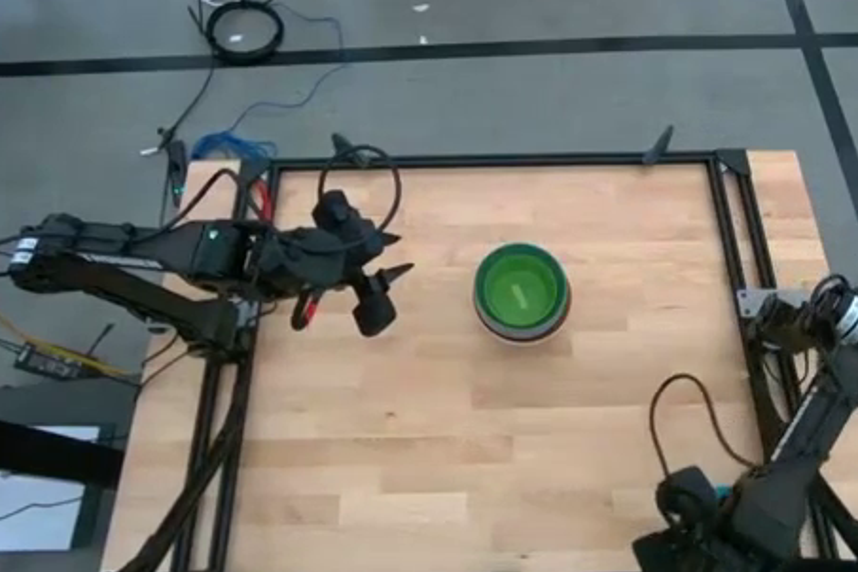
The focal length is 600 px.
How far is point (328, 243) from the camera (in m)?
0.639
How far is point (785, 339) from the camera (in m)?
0.891
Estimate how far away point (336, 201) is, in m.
0.760
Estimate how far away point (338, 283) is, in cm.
72.9
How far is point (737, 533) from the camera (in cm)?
59.4
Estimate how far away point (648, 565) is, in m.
0.729
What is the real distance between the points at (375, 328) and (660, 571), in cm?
45.1
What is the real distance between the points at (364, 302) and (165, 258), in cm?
21.9
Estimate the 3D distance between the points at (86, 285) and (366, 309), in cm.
35.6
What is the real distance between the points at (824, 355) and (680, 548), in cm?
30.5
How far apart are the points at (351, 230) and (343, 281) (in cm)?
7.3
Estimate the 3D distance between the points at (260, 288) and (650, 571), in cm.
57.0
